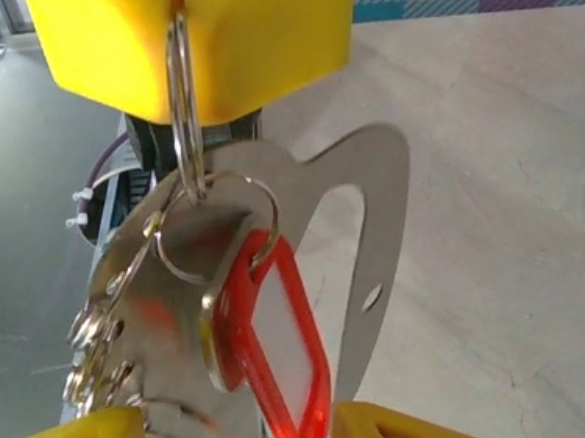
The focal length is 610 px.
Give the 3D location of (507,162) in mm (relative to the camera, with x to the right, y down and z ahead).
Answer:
(177, -47, 528)

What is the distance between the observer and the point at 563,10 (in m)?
0.68

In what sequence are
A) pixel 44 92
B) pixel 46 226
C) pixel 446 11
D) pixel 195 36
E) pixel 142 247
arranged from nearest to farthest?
pixel 195 36
pixel 142 247
pixel 46 226
pixel 44 92
pixel 446 11

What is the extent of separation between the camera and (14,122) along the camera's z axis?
585 mm

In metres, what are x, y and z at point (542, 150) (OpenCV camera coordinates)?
(0.208, -0.058, 0.536)

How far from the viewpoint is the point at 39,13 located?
82mm

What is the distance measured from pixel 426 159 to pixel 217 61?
1.570 feet

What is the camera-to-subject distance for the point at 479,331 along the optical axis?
1.393 ft

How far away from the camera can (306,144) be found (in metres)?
0.55

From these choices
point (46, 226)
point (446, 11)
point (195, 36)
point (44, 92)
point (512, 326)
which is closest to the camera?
point (195, 36)

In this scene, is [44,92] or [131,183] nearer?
[131,183]

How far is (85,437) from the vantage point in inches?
3.10

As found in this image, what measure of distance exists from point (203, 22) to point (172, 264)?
49 millimetres

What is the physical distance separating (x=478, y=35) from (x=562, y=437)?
1.390ft

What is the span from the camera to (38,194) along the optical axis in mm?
518

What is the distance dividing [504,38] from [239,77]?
0.64 m

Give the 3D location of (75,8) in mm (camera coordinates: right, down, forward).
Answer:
(-28, -27, 76)

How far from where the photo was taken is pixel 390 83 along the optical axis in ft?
1.98

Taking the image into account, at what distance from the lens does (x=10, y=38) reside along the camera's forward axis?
684mm

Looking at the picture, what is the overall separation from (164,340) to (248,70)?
0.06 meters

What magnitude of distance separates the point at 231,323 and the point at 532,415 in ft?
1.08

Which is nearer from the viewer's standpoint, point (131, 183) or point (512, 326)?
point (512, 326)

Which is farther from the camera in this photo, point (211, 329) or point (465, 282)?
point (465, 282)
